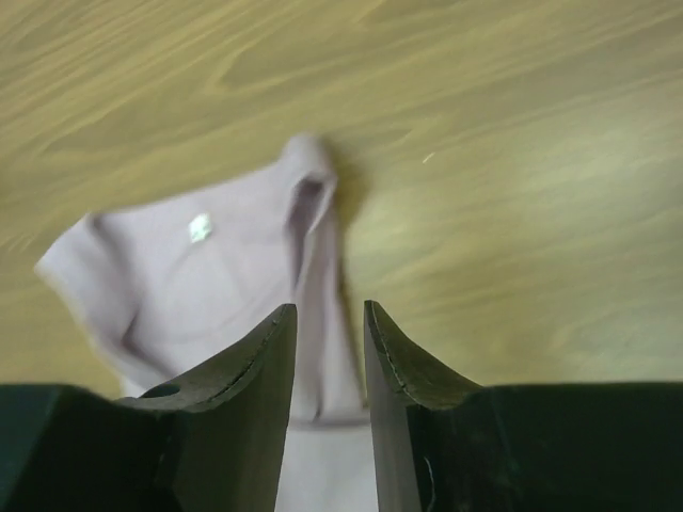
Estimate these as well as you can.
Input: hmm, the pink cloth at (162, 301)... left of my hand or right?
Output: Left.
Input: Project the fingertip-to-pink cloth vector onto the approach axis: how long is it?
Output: 106 mm.
